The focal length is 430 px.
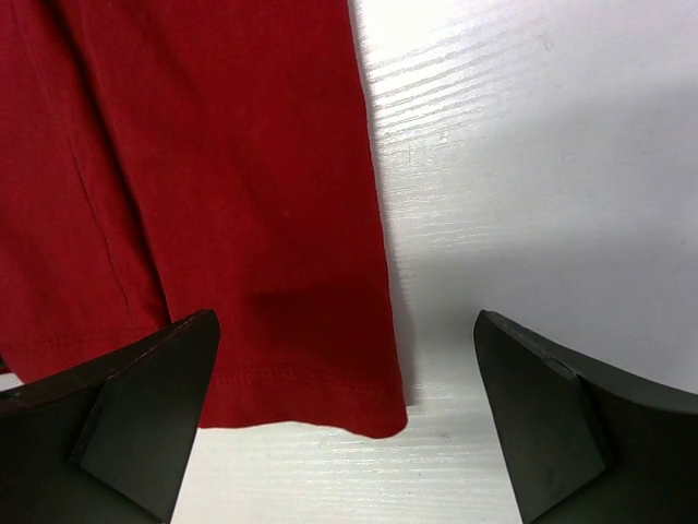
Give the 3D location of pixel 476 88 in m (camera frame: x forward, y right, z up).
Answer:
(0.124, 0.038, 0.050)

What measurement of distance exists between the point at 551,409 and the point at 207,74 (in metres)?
0.143

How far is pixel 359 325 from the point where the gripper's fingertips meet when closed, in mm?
9

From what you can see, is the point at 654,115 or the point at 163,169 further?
the point at 163,169

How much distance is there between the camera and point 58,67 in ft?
0.534

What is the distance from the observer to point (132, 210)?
0.175 meters

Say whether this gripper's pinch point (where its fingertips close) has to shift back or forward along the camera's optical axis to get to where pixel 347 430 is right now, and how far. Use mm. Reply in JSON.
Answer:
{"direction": "forward", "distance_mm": 26}

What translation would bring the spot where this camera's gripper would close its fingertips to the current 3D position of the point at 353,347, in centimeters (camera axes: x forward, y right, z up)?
(0.9, 0.3, -1.1)

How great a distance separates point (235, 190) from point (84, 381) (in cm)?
8.8

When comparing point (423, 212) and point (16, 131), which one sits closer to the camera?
point (423, 212)

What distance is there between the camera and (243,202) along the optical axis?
15.6 cm

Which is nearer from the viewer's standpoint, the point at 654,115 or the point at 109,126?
the point at 654,115

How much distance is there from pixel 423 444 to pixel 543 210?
0.098m

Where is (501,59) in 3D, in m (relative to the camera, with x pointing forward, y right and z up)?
(0.120, 0.044, 0.057)

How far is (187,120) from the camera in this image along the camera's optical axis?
153 millimetres

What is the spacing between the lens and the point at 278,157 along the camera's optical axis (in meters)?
0.147

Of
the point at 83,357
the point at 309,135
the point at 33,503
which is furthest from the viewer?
the point at 83,357

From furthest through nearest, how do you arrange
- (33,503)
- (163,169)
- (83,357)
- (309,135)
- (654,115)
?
(83,357) → (163,169) → (309,135) → (654,115) → (33,503)

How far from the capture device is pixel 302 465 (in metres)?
0.187

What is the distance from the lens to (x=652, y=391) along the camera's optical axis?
0.250ft

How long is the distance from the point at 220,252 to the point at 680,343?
154 mm

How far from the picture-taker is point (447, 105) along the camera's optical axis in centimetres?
12.8

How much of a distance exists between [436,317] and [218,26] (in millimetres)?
121

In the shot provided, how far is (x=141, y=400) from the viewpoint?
0.096 meters

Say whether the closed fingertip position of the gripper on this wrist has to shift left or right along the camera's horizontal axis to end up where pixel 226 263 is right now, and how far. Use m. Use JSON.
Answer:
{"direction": "left", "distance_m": 0.045}

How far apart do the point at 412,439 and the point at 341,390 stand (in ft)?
0.115

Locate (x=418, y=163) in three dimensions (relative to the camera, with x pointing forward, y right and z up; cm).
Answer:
(13.5, 2.3, 3.0)
